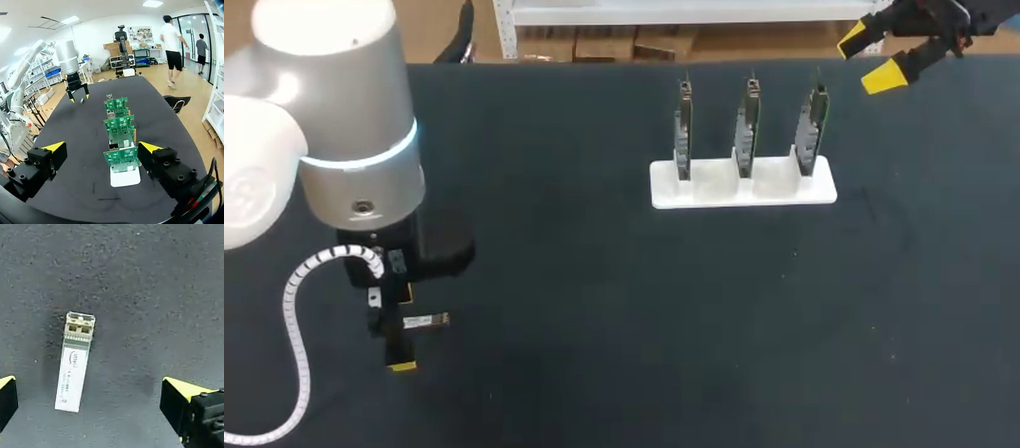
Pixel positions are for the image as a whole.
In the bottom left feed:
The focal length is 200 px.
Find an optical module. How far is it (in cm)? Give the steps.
Pixel: (76, 362)
Opposite edges: (60, 360), (87, 364)
Size in pixels = sqrt((87 - 60)**2 + (364 - 360)**2) = 27 px
Real size ~ 1.3 cm
Depth = focal length * real size / size in pixels = 200 * 1.3 / 27 = 9.6 cm
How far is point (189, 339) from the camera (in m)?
0.109
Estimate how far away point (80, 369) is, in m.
0.099
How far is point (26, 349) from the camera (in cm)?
10.6
